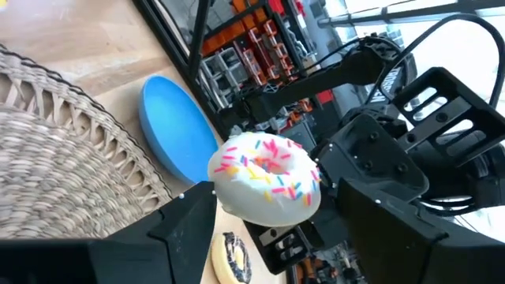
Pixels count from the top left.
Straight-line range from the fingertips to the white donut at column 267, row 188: 11 millimetres.
